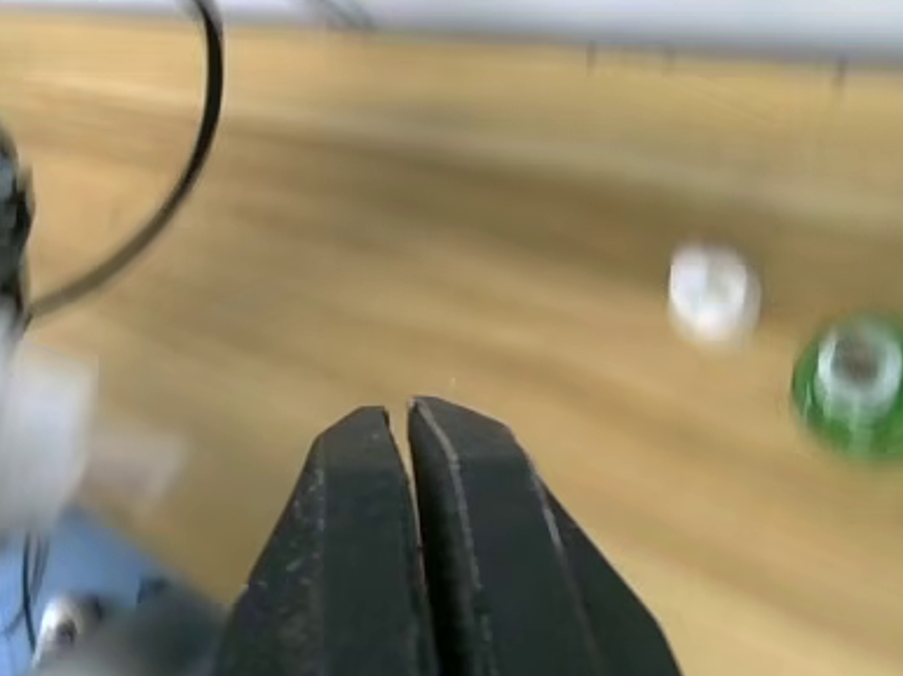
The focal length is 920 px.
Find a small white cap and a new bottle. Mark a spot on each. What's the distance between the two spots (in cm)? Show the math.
Small white cap: pixel (714, 287), depth ≈ 32.1 cm
New bottle: pixel (871, 386), depth ≈ 27.3 cm
Difference across the image ≈ 4.2 cm
Depth difference = 32.1 − 27.3 = 4.8 cm
Total distance = √(difference across the image² + depth difference²) = √(4.2² + 4.8²) = 6.4 cm
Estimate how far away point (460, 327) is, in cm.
39.4
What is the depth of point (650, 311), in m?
0.347
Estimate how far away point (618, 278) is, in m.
0.358
